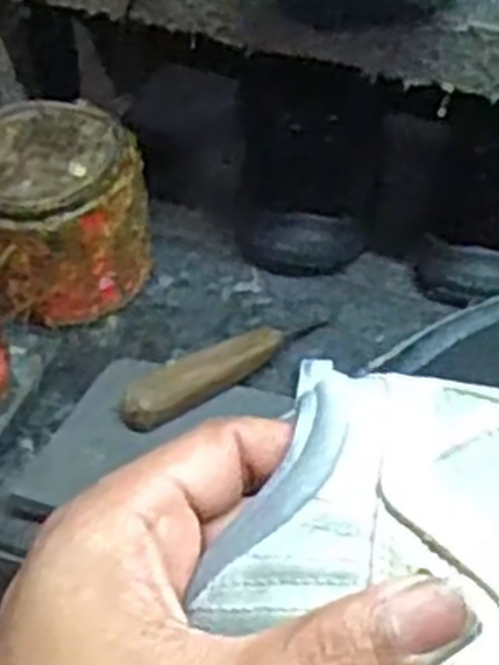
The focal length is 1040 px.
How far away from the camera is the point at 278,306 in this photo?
658 mm

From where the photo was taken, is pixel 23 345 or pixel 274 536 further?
pixel 23 345

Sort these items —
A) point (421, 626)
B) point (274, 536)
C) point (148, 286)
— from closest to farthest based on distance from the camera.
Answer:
point (421, 626) → point (274, 536) → point (148, 286)

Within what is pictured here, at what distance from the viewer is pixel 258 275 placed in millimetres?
671

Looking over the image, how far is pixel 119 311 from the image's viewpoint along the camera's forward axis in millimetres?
658

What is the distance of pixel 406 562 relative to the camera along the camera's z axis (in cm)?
22.9

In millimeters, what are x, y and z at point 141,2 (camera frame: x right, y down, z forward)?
(-55, -170, 567)

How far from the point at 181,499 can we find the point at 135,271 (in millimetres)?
422

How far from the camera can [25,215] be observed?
0.585 meters

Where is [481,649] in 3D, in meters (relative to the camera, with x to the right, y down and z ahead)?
(0.049, 0.067, 0.212)

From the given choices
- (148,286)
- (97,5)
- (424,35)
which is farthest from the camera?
(148,286)

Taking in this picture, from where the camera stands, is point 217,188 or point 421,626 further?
point 217,188

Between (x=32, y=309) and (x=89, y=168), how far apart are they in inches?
3.69

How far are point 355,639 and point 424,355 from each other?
0.305m

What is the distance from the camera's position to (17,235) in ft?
1.925

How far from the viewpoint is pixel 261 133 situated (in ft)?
2.464

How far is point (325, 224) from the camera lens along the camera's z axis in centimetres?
66.3

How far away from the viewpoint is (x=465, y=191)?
704 millimetres

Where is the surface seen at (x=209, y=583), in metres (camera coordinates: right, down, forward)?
(-0.009, 0.059, 0.240)

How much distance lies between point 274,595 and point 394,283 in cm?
45.0

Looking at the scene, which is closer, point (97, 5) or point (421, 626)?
point (421, 626)

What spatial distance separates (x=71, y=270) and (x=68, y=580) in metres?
0.417

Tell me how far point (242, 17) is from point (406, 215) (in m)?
0.188
